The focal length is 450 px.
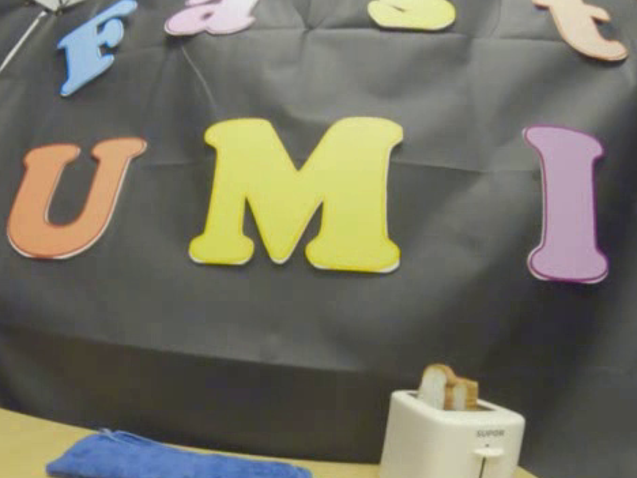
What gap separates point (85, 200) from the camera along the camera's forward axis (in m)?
0.844

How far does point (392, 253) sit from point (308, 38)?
57.4 cm

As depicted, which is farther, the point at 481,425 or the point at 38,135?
the point at 38,135

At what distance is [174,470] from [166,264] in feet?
1.371

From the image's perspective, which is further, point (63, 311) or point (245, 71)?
point (245, 71)

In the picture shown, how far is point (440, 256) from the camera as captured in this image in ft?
2.385

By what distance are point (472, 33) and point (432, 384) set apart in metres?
0.808

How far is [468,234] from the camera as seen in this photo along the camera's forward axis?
2.387 feet

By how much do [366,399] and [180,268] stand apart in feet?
1.384

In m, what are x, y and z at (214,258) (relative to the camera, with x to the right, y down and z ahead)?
(-0.183, 0.033, 0.789)

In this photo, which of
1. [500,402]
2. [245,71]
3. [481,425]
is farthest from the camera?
[245,71]

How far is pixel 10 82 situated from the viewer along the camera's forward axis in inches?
39.14

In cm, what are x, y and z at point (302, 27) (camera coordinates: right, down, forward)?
(-2.3, -55.2, 92.0)

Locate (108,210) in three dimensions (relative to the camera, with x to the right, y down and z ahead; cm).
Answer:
(-40.9, -8.5, 83.1)

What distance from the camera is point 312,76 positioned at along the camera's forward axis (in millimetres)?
872

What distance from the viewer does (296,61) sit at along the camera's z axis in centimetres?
89.0

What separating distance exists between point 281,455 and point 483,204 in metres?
0.618

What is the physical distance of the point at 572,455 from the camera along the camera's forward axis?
61.8 centimetres

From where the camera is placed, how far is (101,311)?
777 millimetres

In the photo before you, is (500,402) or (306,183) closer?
(500,402)

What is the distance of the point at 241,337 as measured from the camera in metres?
0.741

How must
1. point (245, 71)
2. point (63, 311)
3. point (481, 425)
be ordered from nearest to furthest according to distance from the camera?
point (481, 425) → point (63, 311) → point (245, 71)

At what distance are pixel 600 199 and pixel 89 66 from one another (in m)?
1.185
